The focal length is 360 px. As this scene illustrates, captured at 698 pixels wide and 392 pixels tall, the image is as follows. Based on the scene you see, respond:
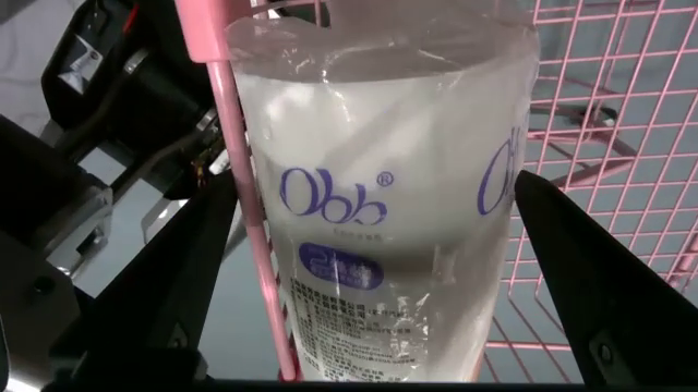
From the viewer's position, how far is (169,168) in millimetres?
773

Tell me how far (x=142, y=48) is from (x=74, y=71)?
0.457 feet

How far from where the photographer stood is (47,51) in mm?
577

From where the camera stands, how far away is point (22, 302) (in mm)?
196

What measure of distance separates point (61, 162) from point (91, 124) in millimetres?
349

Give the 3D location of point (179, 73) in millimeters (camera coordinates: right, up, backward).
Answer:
(-286, 212, -607)

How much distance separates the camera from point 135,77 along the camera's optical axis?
1.954 feet

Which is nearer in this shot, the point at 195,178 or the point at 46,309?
the point at 46,309

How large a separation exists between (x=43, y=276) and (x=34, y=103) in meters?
0.574

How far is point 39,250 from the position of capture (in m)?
0.261

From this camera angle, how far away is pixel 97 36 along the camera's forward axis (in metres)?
0.581

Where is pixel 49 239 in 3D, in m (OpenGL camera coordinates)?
(-0.223, -0.031, -0.267)

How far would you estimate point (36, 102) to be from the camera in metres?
0.610

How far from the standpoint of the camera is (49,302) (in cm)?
20.5

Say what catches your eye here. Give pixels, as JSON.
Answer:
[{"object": "pink cart bar", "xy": [236, 163]}]

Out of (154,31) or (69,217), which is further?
(154,31)

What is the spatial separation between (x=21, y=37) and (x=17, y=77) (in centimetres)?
6.9
